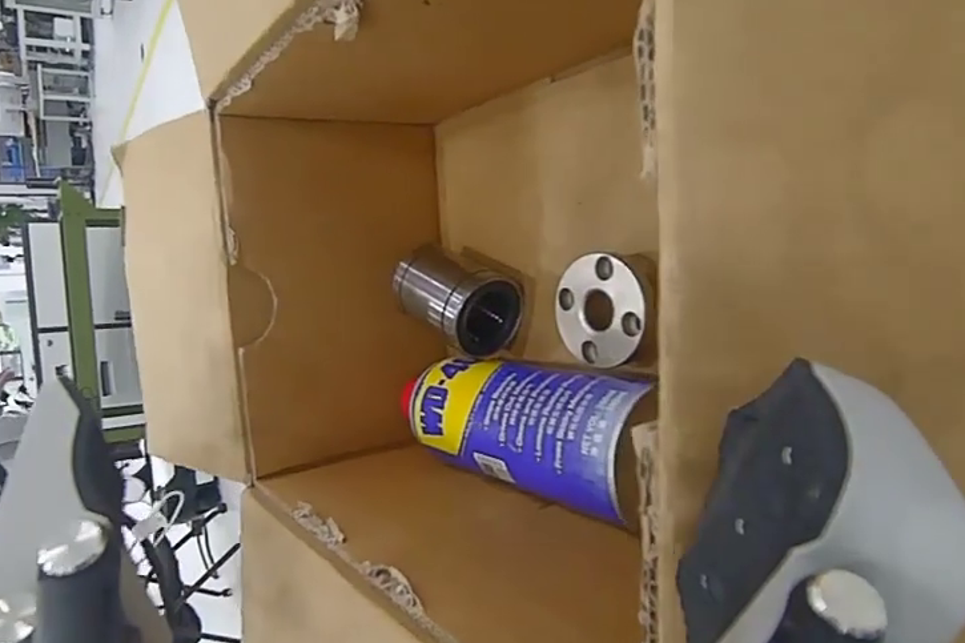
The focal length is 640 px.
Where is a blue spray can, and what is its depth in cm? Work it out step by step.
Pixel: (535, 431)
Endpoints: (513, 486), (534, 362)
Size in pixels = √((534 - 513)² + (486 - 362)²) = 126 px
Actual size ≈ 6.3 cm
Distance = focal length · actual size / size in pixels = 640 · 6.3 / 126 = 32.0 cm
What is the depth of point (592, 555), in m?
0.267
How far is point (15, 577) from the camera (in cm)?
8.2
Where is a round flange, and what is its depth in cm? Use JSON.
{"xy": [606, 313], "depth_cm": 31.8}
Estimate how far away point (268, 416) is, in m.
0.394
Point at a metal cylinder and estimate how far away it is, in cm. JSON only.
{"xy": [458, 305], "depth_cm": 36.0}
